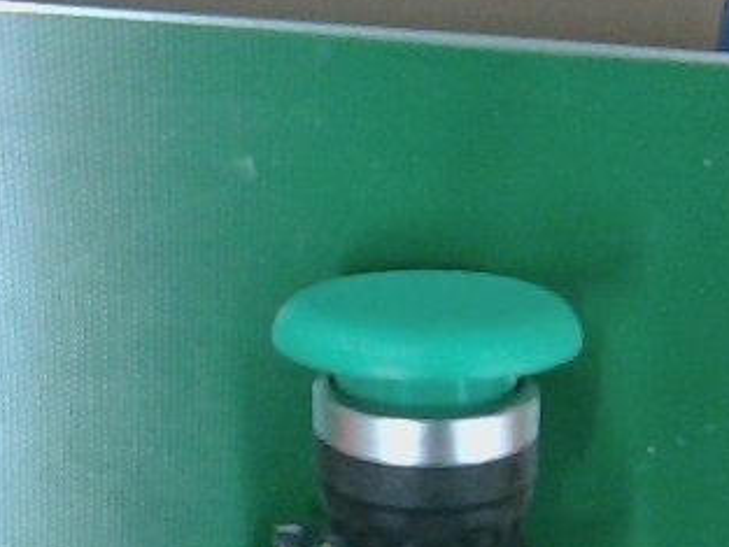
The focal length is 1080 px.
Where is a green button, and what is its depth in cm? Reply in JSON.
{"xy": [411, 341], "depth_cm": 13.1}
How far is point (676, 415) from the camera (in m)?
0.155
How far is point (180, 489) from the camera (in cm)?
15.9
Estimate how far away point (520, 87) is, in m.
0.145
